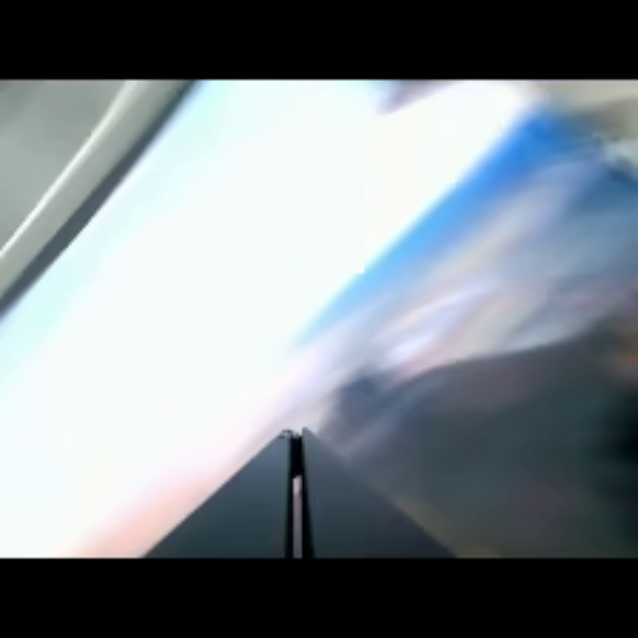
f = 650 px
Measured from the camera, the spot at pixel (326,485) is 0.131 meters away.
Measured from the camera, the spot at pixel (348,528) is 0.112 meters away.
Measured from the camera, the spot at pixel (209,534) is 0.110 meters away.
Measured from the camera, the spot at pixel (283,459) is 0.147 meters away.
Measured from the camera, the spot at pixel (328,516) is 0.120 meters away.
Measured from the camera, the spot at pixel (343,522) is 0.114 meters away.
